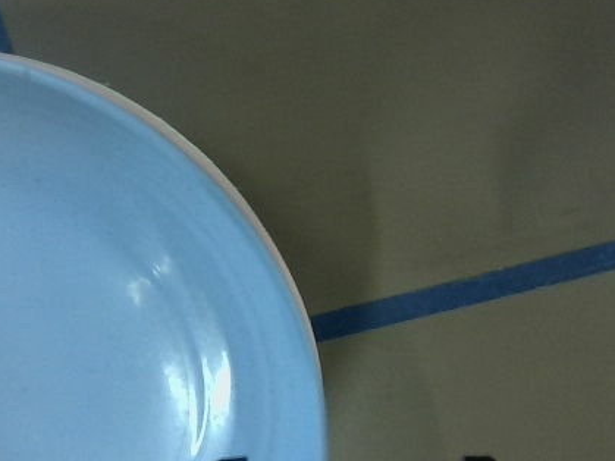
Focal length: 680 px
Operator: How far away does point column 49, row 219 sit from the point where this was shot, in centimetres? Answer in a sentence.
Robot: The estimated depth of point column 49, row 219 from the camera is 21.2 cm.
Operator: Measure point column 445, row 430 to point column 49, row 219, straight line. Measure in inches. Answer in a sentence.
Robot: A straight line from point column 445, row 430 to point column 49, row 219 would be 5.9 in long.
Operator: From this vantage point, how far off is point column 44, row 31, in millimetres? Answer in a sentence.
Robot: From the lens, point column 44, row 31 is about 207 mm away.
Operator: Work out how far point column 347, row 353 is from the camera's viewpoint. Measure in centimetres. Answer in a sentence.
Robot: Along the camera's viewing axis, point column 347, row 353 is 23.1 cm out.
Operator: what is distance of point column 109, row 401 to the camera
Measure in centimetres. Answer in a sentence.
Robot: The distance between the lens and point column 109, row 401 is 22.7 cm.
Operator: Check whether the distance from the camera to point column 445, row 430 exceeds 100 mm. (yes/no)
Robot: Yes.
